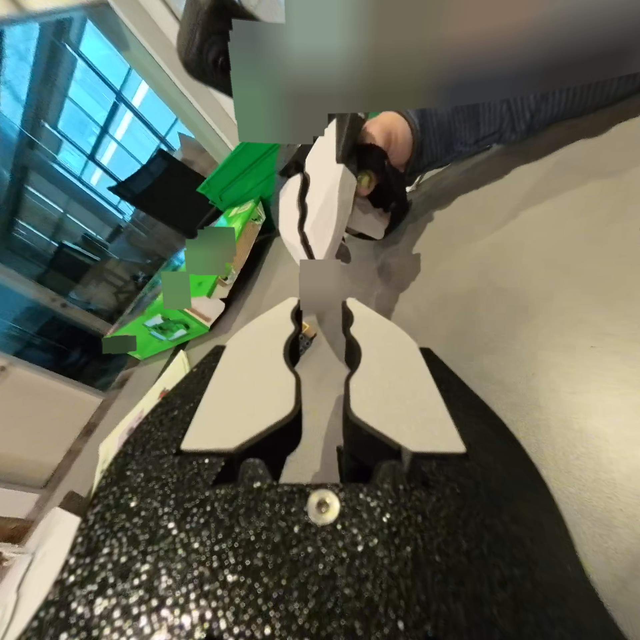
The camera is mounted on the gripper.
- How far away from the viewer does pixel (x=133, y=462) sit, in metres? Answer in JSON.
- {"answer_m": 0.06}
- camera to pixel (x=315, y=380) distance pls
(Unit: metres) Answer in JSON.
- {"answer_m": 0.21}
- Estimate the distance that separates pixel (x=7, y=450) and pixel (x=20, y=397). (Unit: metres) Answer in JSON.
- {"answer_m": 0.47}
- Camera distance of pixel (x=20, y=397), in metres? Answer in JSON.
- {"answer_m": 2.64}
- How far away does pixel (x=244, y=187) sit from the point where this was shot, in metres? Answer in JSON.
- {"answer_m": 0.44}
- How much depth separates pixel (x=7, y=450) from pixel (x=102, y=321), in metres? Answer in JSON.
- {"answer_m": 0.76}
